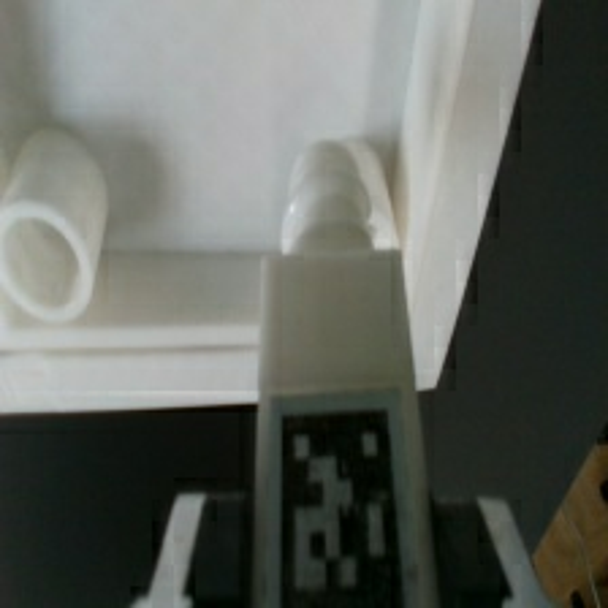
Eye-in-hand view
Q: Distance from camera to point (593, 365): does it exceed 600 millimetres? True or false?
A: false
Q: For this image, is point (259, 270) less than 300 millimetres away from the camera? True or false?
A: true
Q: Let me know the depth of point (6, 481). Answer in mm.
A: That's 247 millimetres.
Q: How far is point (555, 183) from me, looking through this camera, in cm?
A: 19.3 centimetres or so.
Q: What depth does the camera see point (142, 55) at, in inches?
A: I'd say 5.9 inches.
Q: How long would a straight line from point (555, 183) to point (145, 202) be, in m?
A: Just about 0.178 metres.
